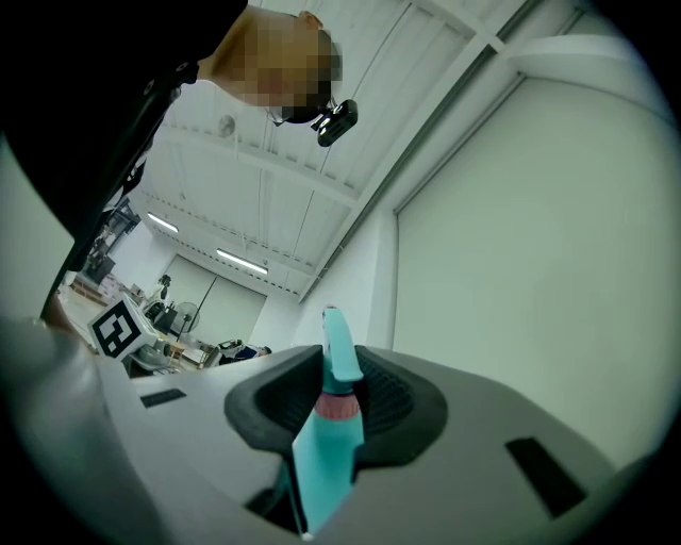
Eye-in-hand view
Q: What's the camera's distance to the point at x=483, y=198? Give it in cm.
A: 54.4 centimetres
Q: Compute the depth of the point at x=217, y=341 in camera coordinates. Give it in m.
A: 3.181 metres
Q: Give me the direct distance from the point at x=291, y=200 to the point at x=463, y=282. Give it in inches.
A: 78.2 inches
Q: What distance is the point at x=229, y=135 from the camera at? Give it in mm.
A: 1206 millimetres
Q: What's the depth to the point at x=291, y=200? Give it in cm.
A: 190.2 centimetres
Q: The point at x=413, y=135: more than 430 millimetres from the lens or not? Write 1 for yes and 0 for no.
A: 1
